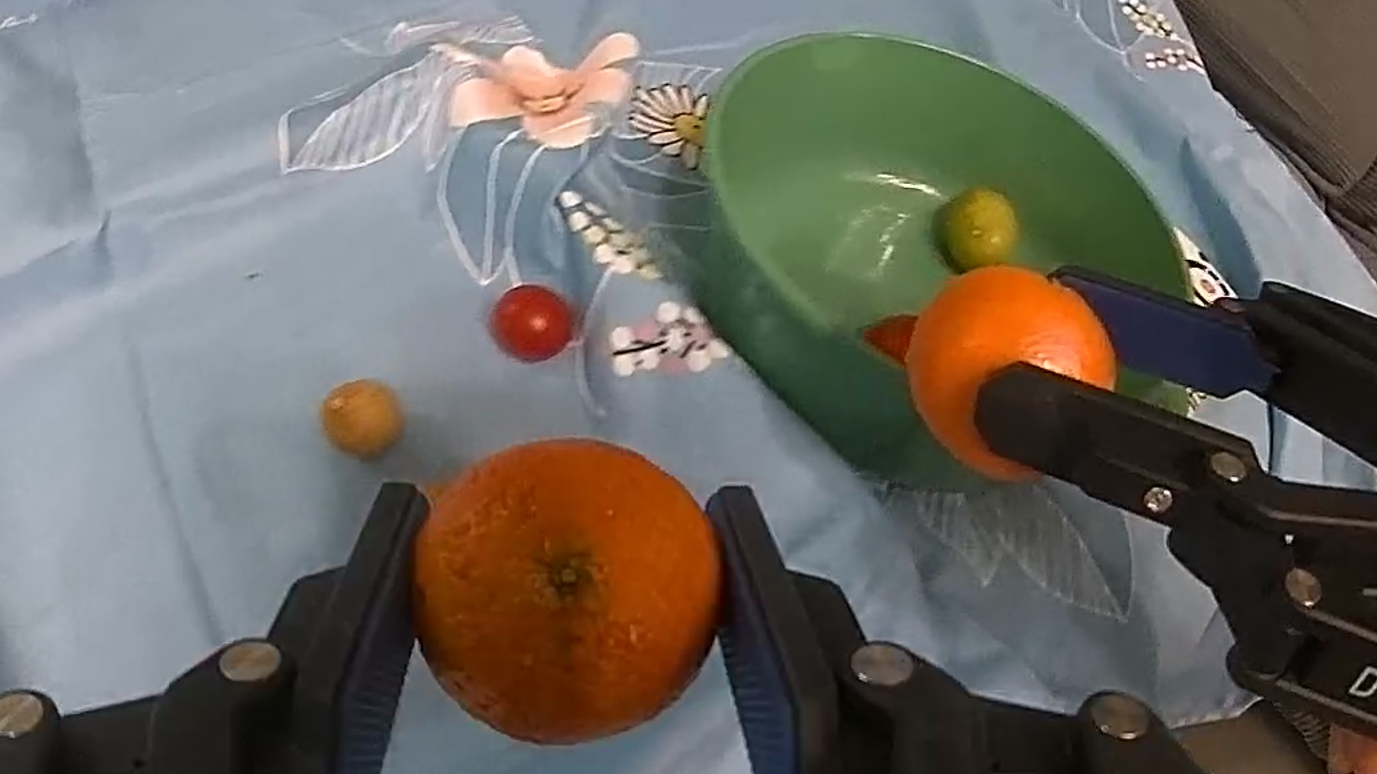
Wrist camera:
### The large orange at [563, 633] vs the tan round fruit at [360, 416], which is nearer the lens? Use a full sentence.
Depth-wise, of the large orange at [563, 633] and the tan round fruit at [360, 416], the nearer is the large orange.

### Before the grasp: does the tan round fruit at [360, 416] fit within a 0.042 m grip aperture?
Yes.

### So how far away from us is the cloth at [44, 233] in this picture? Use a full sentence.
The cloth at [44, 233] appears at a camera distance of 0.28 m.

